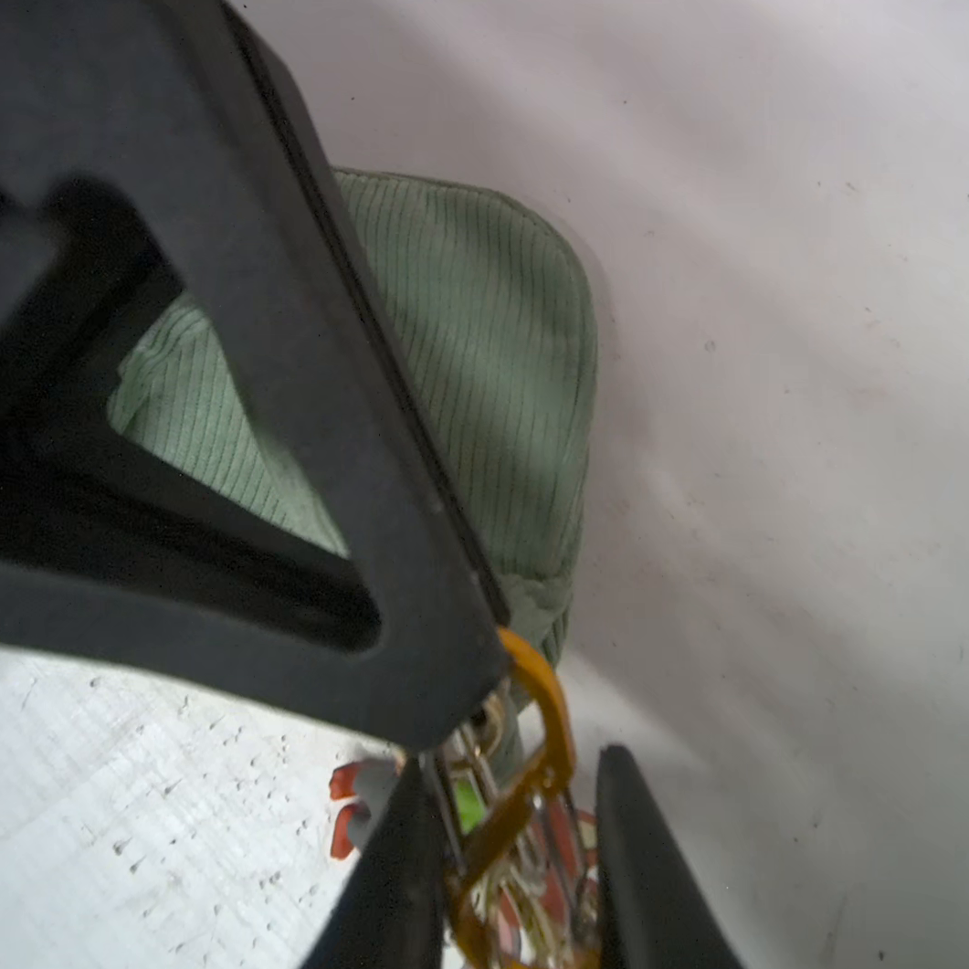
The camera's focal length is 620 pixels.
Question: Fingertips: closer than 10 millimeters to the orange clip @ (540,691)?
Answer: no

